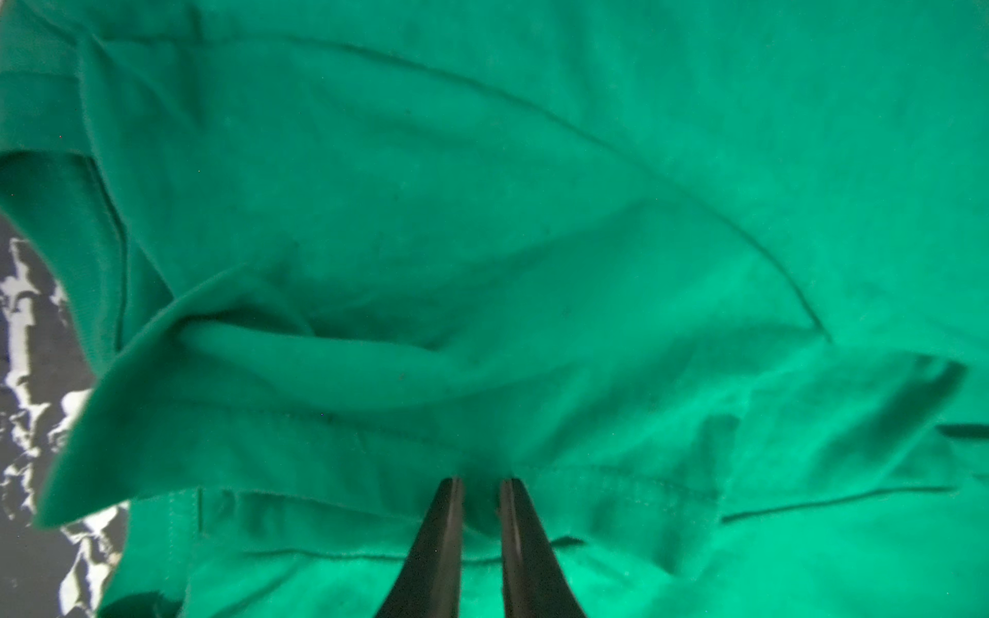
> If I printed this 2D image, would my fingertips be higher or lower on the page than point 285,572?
higher
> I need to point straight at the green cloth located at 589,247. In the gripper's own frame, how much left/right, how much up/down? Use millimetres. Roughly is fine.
right by 28 mm; up by 58 mm
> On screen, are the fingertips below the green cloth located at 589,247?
yes
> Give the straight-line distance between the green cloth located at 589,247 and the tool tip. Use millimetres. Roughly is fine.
~70 mm
